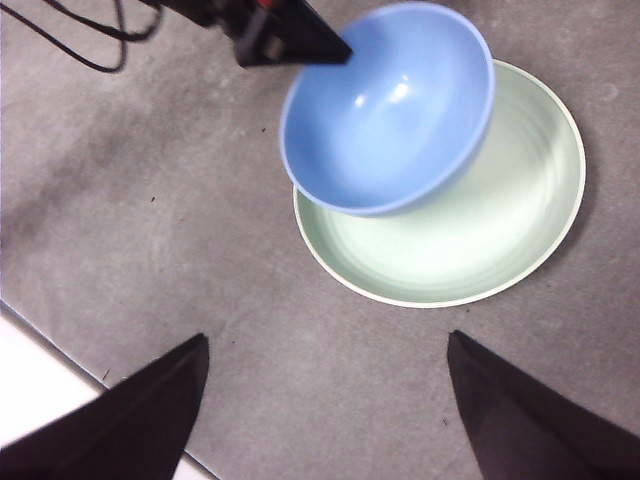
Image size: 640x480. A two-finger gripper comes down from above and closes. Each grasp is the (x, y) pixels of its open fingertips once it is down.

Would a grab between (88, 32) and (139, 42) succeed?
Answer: Yes

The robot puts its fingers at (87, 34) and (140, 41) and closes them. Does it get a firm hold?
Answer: Yes

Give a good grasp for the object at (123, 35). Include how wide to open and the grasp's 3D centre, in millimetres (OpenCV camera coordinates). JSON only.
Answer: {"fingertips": [[105, 48], [119, 27]], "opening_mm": 31, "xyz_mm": [-247, -230, 520]}

